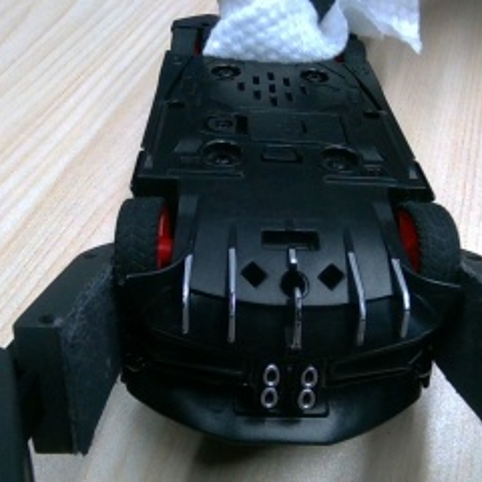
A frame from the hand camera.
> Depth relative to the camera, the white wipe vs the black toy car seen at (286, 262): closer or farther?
farther
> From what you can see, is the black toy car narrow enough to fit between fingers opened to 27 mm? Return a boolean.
false
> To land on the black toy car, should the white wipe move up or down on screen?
down
